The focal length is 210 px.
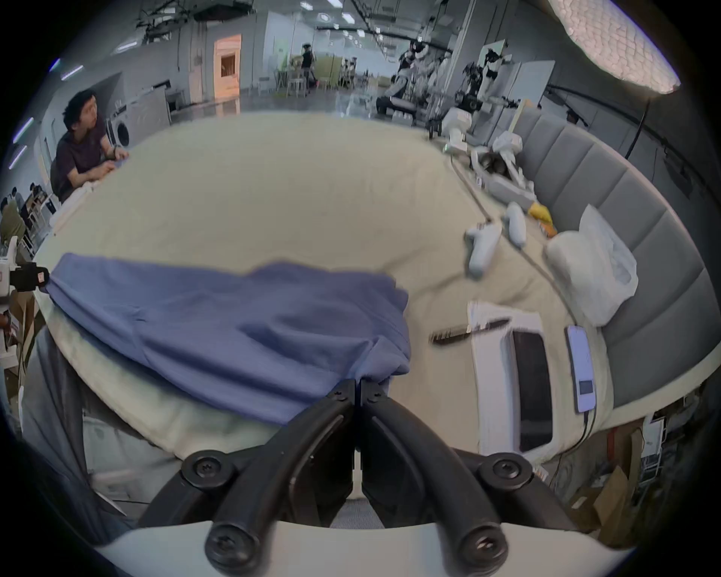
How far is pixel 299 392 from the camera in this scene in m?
0.140

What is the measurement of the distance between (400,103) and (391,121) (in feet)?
1.872

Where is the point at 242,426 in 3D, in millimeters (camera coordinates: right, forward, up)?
(-100, 138, -117)

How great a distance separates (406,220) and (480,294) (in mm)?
165

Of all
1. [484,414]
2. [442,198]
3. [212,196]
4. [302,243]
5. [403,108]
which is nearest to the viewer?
[484,414]

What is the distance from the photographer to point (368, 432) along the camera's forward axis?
7.5 cm

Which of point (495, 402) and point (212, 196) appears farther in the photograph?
point (212, 196)

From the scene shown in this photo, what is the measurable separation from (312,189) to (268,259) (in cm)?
17.2

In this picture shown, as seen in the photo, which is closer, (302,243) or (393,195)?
(302,243)

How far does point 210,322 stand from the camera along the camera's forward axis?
160mm

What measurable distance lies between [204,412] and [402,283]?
25.7 cm

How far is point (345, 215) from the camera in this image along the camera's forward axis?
1.030 ft

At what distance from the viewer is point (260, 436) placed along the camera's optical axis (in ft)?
0.449

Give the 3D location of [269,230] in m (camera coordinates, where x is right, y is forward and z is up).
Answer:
(-0.128, 0.273, 0.082)

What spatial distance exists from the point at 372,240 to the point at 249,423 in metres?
0.259

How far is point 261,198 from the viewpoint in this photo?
31.1cm

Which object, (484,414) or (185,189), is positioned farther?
(185,189)

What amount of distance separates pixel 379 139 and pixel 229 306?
0.654 m

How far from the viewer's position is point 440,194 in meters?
0.413

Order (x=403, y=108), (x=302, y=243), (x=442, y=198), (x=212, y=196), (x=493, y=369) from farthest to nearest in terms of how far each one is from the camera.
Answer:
(x=403, y=108)
(x=442, y=198)
(x=212, y=196)
(x=302, y=243)
(x=493, y=369)

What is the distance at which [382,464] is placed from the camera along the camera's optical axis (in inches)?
2.50

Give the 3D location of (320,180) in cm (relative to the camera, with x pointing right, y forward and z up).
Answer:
(-7.7, 36.6, 20.6)

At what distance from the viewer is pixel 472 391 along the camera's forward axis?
0.632ft
